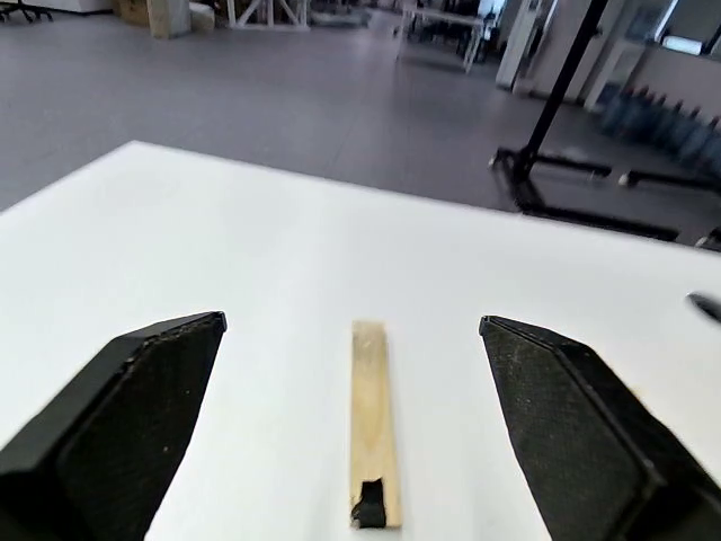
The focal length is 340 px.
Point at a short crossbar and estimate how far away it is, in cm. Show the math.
Location: (372, 423)
Endpoints: (350, 425), (393, 424)
Apparent size = √((393 - 350)² + (425 - 424)²) = 43 px
Physical size ≈ 2.6 cm
Distance = focal length × physical size / apparent size = 340 × 2.6 / 43 = 20.6 cm
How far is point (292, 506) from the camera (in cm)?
17.6
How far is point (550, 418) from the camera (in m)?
0.067
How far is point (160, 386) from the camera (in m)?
0.068
